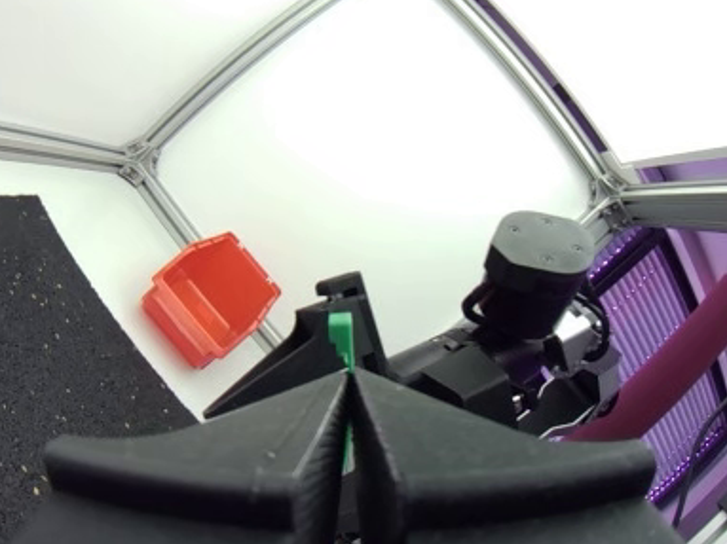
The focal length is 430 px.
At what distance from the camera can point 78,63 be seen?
1.521 ft

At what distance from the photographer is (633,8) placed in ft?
1.389

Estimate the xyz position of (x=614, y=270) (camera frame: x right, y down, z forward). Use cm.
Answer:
(164.3, -0.7, 248.4)

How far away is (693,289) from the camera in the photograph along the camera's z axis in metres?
2.403

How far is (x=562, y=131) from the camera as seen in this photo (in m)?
0.790

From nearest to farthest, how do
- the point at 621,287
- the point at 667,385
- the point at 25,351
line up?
the point at 25,351, the point at 667,385, the point at 621,287

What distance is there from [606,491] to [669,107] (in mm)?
700

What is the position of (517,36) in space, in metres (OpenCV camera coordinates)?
(0.331, -0.497, 0.776)

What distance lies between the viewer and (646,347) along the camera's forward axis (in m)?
2.597

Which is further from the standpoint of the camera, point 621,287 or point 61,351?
point 621,287

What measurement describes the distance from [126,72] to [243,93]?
27.7 centimetres

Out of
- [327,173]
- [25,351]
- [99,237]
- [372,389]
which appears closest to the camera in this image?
[372,389]

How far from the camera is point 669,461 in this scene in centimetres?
274.0

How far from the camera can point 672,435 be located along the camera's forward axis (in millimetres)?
2704

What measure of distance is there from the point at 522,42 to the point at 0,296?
3.221 feet

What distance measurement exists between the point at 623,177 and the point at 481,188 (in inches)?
12.15

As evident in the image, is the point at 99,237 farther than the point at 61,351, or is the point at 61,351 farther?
the point at 99,237

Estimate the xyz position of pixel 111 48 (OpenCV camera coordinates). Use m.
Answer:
(-0.370, -0.331, 0.493)

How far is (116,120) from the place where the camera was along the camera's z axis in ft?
2.186

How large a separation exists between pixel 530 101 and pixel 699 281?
2.522 meters

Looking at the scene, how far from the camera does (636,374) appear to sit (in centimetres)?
215.5

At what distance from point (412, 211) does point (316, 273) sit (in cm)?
22.8

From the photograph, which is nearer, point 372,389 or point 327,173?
point 372,389
